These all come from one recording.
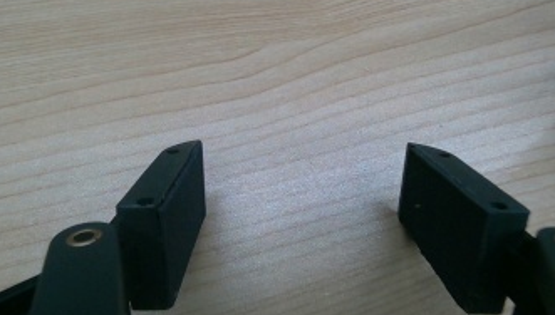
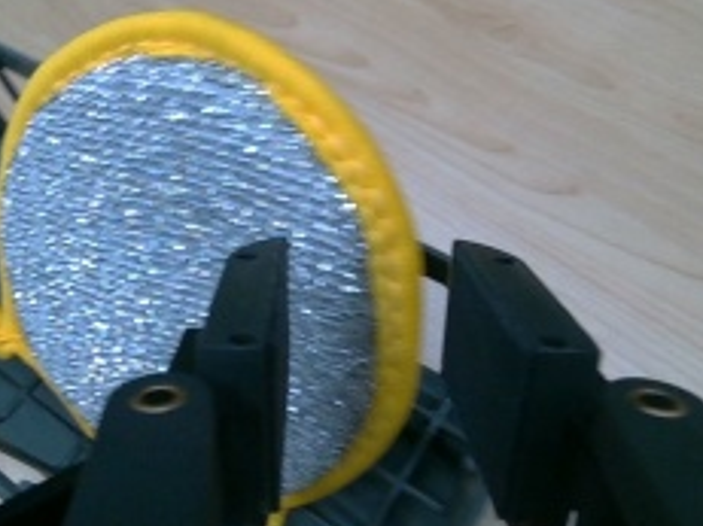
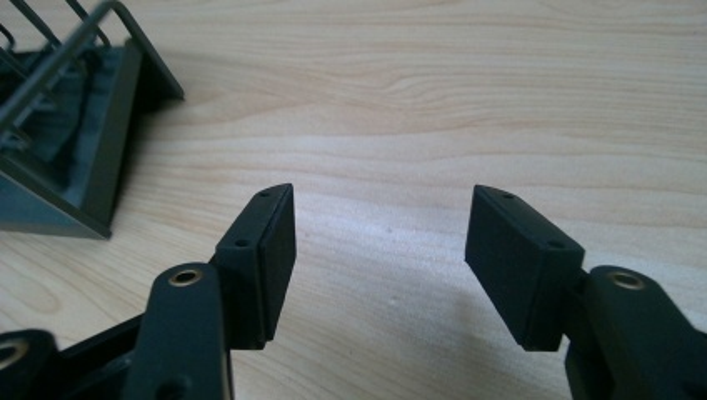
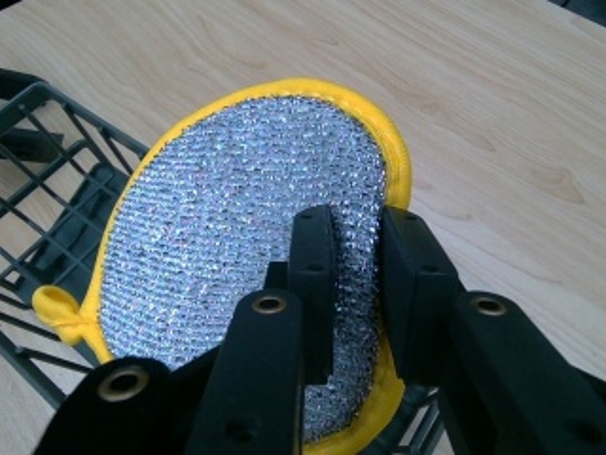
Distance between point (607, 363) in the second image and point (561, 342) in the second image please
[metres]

The distance is about 0.172 m.

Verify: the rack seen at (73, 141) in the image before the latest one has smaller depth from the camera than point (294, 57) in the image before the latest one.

Yes.

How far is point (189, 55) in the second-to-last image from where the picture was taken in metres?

Maybe 0.235 m.

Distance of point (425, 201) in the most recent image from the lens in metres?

I'd say 0.273 m.

